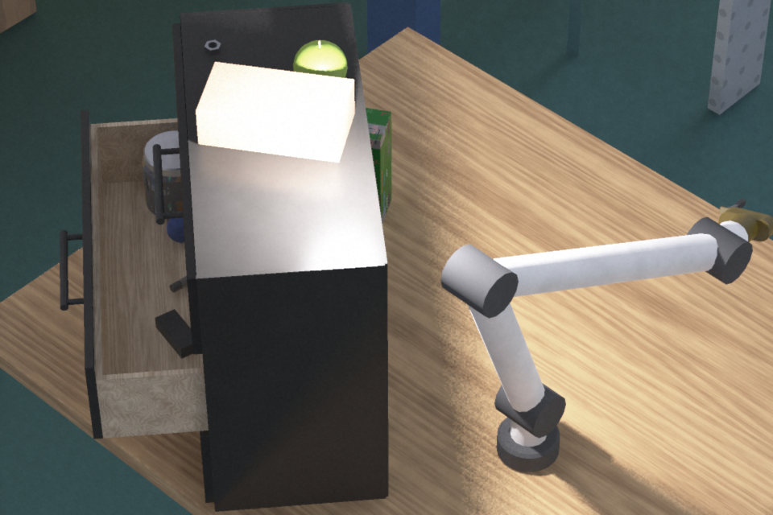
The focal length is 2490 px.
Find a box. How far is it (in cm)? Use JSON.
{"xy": [275, 112], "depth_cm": 308.5}
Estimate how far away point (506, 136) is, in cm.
378.6
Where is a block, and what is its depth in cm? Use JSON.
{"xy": [175, 332], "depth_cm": 325.6}
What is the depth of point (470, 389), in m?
3.410
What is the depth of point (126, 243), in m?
3.404
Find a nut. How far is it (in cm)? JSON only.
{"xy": [212, 47], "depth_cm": 326.6}
